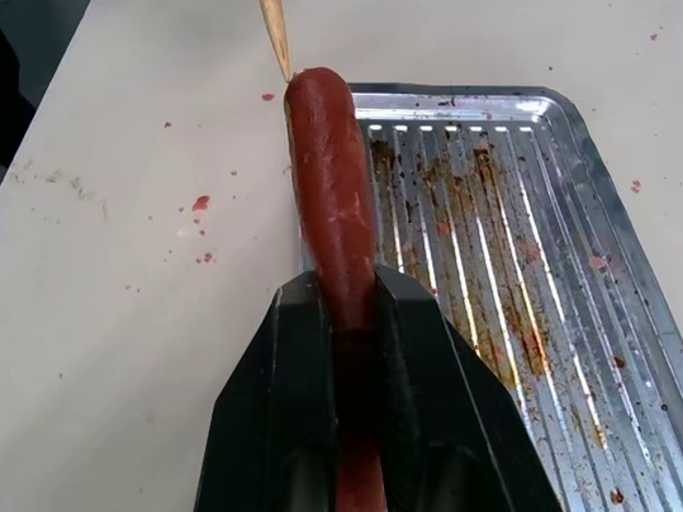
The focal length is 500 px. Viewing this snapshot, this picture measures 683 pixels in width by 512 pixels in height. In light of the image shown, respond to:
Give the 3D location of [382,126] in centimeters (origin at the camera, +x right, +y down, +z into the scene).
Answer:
(1.9, -6.4, 24.6)

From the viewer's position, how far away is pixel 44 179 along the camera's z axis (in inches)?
8.55

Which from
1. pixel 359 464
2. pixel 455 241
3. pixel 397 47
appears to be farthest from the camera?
pixel 397 47

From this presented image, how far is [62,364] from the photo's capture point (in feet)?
0.600

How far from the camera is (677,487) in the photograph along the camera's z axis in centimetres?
17.7

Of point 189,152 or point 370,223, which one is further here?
point 189,152

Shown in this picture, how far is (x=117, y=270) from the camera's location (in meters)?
0.205

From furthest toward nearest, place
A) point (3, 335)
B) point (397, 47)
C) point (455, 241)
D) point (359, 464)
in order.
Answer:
1. point (397, 47)
2. point (455, 241)
3. point (3, 335)
4. point (359, 464)

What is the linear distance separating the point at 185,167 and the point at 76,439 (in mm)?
124

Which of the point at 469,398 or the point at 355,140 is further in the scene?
the point at 355,140

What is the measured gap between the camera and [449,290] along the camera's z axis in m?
0.210

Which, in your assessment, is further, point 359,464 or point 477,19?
point 477,19

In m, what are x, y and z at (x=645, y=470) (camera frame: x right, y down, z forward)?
(0.106, 0.075, 0.180)

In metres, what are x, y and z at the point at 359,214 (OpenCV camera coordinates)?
(0.003, -0.008, 0.094)

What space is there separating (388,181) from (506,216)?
5.5 centimetres

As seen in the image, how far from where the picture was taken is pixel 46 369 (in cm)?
18.1

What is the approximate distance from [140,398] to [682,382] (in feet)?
0.666

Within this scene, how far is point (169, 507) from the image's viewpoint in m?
0.166

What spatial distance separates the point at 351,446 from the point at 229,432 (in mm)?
30

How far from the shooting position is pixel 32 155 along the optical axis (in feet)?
0.729

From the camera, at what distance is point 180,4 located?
29.1cm

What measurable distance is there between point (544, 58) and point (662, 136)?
77mm

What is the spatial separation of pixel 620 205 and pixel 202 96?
0.683 feet
